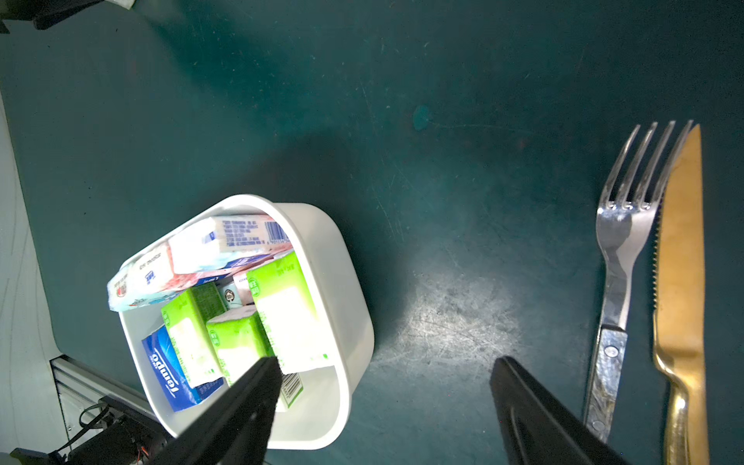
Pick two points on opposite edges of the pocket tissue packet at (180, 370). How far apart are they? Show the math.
Real size ≈ 7.6 cm
Endpoints: (153, 333), (202, 400)
Size in pixels = √((202 − 153)² + (400 − 333)²) = 83 px
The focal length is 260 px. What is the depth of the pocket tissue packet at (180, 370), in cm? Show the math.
Distance from the camera = focal length × real size / size in pixels = 260 × 7.6 / 83 = 23.8 cm
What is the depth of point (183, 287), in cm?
22.1
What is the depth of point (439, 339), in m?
0.199
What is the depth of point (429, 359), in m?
0.204
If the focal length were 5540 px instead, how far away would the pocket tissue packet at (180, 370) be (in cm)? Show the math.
Distance from the camera = focal length × real size / size in pixels = 5540 × 7.6 / 83 = 507.3 cm
